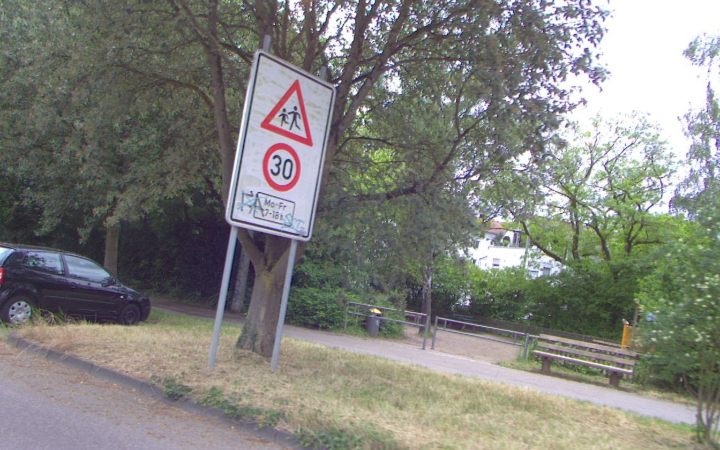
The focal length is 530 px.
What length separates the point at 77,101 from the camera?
7247 mm

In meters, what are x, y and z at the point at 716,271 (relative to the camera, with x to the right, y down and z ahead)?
(4.12, 0.52, 6.15)

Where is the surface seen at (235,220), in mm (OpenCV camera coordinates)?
(-1455, -48, 6174)

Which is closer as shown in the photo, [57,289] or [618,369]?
[57,289]

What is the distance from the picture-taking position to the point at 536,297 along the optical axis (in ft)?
107

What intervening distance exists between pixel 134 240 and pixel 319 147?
56.1 feet

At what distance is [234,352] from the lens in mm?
7615

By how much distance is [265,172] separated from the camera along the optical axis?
6.41 m

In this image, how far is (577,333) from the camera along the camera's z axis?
28.9m

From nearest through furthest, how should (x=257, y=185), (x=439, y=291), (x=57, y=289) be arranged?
(x=257, y=185), (x=57, y=289), (x=439, y=291)

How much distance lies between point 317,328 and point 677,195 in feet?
73.1

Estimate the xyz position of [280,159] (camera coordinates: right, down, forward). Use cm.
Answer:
(-97, -76, 659)

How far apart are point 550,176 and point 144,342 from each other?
6727 mm

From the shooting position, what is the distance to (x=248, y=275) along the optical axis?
1778 centimetres

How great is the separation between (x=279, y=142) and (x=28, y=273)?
5984 mm

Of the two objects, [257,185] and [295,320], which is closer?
[257,185]

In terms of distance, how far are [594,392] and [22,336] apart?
10487mm

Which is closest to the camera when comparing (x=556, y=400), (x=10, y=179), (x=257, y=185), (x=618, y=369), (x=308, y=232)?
(x=257, y=185)

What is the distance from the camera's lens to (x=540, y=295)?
30130mm

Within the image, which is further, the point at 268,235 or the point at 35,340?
the point at 35,340

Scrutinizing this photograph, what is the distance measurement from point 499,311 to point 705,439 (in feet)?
99.1

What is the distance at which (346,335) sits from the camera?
1558cm

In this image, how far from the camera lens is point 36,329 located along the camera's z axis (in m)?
7.35
